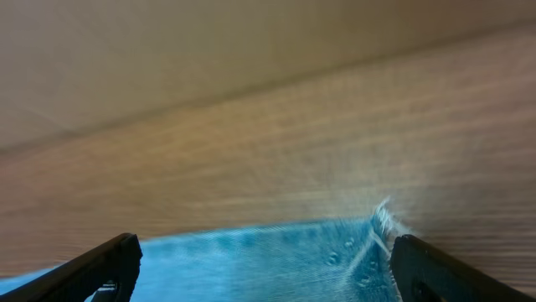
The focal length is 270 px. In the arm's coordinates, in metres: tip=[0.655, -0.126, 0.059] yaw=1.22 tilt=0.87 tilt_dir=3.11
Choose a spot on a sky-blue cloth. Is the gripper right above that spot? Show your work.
Sky-blue cloth: pixel (315, 260)
Where the gripper would land: (306, 253)
Gap right in the picture ~ 0.005 m
Gap up in the picture ~ -0.004 m
Picture right, in the arm's axes = (cos(yaw), sin(yaw)) = (cos(1.22), sin(1.22)) = (0.344, 0.939)
Picture up, in the arm's axes = (-sin(yaw), cos(yaw)) = (-0.939, 0.344)
Move = gap right * picture right + gap up * picture up = 0.005 * (0.344, 0.939) + (-0.004) * (-0.939, 0.344) = (0.005, 0.003) m
Target = tip + move = (0.655, -0.126) + (0.005, 0.003) = (0.660, -0.123) m
Distance to move = sqrt(0.005**2 + 0.003**2) = 0.006 m
Lined up (within 0.02 m)? 0.006 < 0.02, so yes
